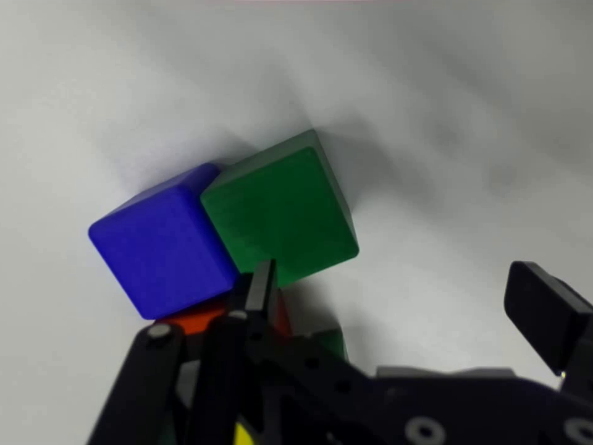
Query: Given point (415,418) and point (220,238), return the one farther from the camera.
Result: point (220,238)
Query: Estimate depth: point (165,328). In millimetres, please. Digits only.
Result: 107
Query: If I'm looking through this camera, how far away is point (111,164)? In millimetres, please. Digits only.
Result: 218
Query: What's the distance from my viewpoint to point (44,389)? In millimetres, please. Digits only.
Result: 270
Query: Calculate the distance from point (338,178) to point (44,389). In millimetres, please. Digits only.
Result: 227
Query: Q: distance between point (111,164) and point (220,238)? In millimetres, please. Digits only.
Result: 82
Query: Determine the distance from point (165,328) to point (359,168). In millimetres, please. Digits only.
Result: 135
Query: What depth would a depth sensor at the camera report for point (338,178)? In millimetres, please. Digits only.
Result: 214
